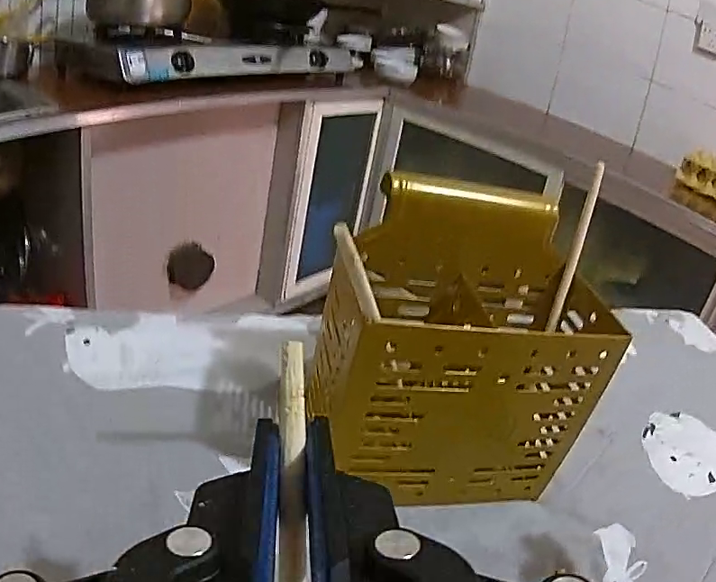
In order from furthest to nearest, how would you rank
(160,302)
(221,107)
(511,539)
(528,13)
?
(528,13) → (160,302) → (221,107) → (511,539)

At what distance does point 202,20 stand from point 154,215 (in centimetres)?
69.3

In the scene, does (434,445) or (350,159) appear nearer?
(434,445)

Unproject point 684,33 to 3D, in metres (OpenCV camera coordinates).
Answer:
(1.071, -0.811, 1.423)

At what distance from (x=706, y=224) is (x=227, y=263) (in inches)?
47.26

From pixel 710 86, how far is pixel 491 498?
171.1 cm

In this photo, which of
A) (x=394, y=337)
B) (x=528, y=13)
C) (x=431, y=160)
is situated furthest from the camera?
(x=528, y=13)

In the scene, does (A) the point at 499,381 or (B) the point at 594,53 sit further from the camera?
(B) the point at 594,53

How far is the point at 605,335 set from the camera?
26.7 cm

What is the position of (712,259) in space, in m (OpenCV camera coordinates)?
(0.840, -0.077, 1.119)

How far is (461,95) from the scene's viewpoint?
168.6 cm

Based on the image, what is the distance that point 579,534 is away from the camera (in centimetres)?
31.0

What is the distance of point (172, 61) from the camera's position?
1.021m

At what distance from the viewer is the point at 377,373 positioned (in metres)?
0.250

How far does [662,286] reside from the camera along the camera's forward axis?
1.244m

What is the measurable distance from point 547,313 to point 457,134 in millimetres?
1199

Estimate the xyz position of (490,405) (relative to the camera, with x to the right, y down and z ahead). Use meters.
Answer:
(0.068, 0.058, 0.275)

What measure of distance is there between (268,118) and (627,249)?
0.943 m

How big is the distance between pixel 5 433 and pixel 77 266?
86.9 centimetres

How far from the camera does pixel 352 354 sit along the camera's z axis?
244 millimetres

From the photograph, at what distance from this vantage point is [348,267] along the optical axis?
0.883ft

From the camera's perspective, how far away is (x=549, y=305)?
33.8cm

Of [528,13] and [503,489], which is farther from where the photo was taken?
[528,13]
